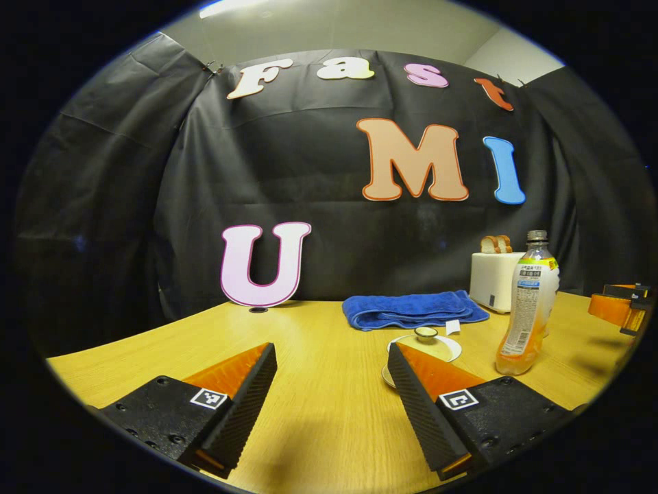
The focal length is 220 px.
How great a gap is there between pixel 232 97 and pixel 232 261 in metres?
0.767

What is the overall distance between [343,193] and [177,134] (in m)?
0.659

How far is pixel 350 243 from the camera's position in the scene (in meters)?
0.642

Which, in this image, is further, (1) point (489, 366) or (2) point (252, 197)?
(2) point (252, 197)

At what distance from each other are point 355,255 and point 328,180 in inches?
10.53

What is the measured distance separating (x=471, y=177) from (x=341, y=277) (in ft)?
1.846

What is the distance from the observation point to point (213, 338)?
32.4cm

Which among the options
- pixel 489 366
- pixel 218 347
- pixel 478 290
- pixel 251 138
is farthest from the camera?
pixel 251 138

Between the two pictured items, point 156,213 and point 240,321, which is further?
point 156,213

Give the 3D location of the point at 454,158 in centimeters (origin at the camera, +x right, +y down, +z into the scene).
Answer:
(40.5, -32.6, 57.4)

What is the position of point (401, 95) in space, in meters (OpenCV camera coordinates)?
(0.260, -0.631, 0.591)

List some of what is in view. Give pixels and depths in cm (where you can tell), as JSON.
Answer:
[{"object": "folded blue towel", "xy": [413, 309], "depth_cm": 44.8}, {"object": "bottle", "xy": [527, 307]}, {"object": "teacup lid", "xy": [428, 338]}]

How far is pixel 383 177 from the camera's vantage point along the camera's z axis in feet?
1.963

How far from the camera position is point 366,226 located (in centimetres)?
63.0

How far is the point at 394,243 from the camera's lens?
62.6 cm

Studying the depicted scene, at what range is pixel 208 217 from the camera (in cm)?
61.9

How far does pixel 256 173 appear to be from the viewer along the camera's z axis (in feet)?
2.103

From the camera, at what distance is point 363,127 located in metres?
0.592
